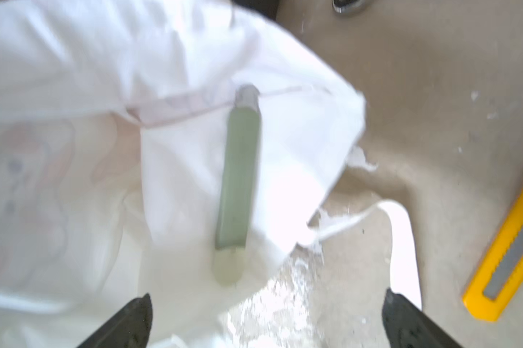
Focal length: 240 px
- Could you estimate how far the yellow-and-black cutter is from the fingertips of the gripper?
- 21.1 cm.
